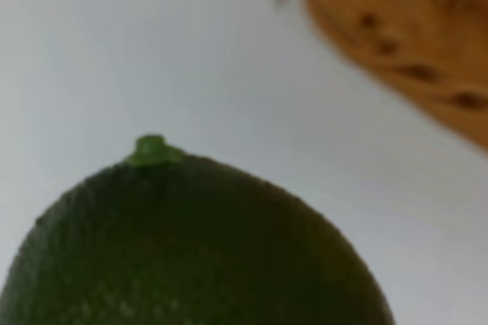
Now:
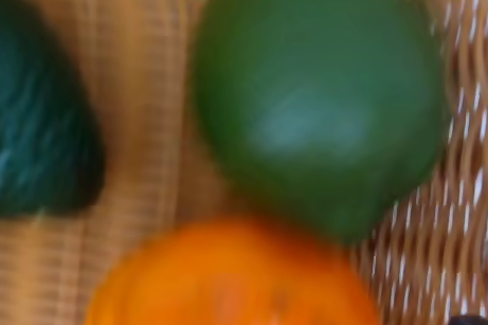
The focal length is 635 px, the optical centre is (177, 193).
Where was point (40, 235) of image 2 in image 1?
out of view
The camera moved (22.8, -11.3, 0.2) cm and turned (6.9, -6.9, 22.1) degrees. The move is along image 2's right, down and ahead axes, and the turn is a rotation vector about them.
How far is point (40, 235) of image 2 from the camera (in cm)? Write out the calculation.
In image 1: out of view, so can't triangulate
Depth ≈ 19.8 cm
